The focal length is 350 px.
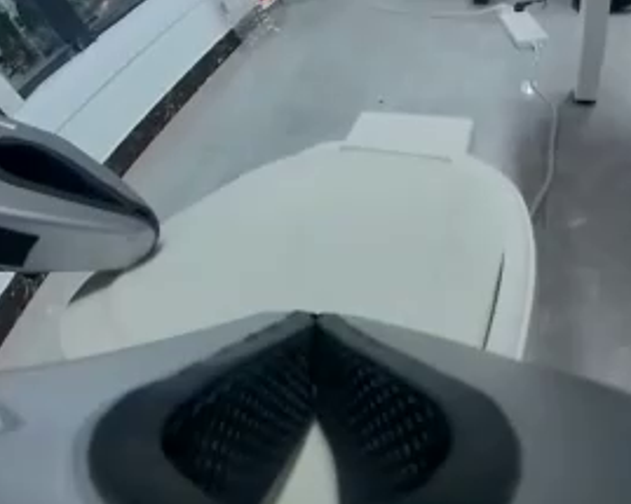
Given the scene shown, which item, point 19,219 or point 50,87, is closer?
point 19,219

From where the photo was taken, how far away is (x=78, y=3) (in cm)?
108.4

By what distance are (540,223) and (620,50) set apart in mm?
622

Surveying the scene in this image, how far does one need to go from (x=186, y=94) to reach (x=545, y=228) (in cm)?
135.0

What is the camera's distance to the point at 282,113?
3.400 feet

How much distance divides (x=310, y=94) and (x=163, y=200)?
0.566 m

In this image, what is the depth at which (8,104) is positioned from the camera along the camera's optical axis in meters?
0.941

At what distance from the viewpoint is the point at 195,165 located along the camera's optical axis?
106.0 cm

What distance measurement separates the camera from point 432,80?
0.867 m

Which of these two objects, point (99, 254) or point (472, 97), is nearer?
point (99, 254)

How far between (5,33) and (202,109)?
2.752ft

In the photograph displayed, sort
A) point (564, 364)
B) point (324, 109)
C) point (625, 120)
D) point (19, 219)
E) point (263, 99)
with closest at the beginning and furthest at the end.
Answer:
point (19, 219)
point (564, 364)
point (625, 120)
point (324, 109)
point (263, 99)

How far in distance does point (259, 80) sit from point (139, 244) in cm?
122.4

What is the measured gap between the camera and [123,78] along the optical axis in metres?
1.078

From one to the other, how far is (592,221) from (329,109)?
0.725 metres

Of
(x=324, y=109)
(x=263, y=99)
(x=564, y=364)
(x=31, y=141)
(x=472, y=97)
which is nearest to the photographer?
(x=31, y=141)

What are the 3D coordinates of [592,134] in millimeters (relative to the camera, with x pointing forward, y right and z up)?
(612, 594, 211)

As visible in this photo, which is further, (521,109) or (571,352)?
(521,109)

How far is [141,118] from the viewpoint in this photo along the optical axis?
3.877 feet

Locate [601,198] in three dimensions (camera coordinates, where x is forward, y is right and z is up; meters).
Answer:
(0.556, 0.533, 0.067)

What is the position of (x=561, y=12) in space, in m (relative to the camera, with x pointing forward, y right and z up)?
(0.804, 0.801, 0.698)

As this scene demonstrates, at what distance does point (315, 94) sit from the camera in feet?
3.351

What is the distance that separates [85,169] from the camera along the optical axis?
0.154m
